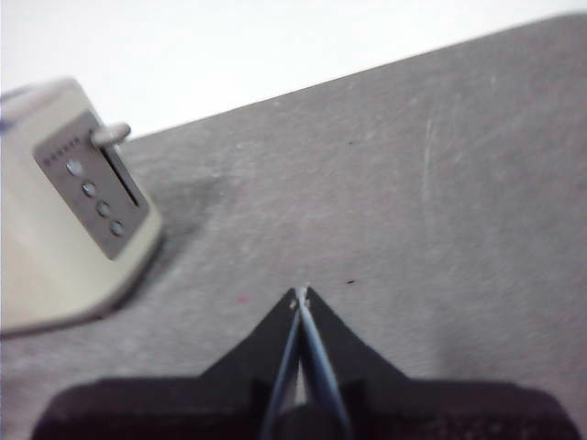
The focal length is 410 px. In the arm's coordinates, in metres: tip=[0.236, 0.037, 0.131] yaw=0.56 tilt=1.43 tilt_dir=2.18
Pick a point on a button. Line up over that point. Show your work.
Button: at (116, 228)
Spot straight below the gripper: below the image
Error right in the image ≈ -0.186 m
Error up in the image ≈ 0.219 m
Image right, in the arm's axes = (cos(yaw), sin(yaw)) = (cos(0.56), sin(0.56)) = (0.847, 0.531)
Image up, in the arm's axes = (-sin(yaw), cos(yaw)) = (-0.531, 0.847)
Move = error right * image right + error up * image up = -0.186 * (0.847, 0.531) + 0.219 * (-0.531, 0.847) = (-0.274, 0.087) m
Goal = tip + move = (0.236, 0.037) + (-0.274, 0.087) = (-0.038, 0.124) m
Length of the move = sqrt((-0.274)^2 + 0.087^2) = 0.287 m
Already lined up (within 0.02 m)? 0.287 >= 0.02, so no
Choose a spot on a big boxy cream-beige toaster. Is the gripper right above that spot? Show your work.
Big boxy cream-beige toaster: at (83, 224)
Spot straight below the gripper: below the image
Error right in the image ≈ -0.192 m
Error up in the image ≈ 0.194 m
Image right, in the arm's axes = (cos(yaw), sin(yaw)) = (cos(0.56), sin(0.56)) = (0.847, 0.531)
Image up, in the arm's axes = (-sin(yaw), cos(yaw)) = (-0.531, 0.847)
Move = error right * image right + error up * image up = -0.192 * (0.847, 0.531) + 0.194 * (-0.531, 0.847) = (-0.266, 0.062) m
Goal = tip + move = (0.236, 0.037) + (-0.266, 0.062) = (-0.030, 0.099) m
Length of the move = sqrt((-0.266)^2 + 0.062^2) = 0.273 m
Lined up (within 0.02 m)? 0.273 >= 0.02, so no
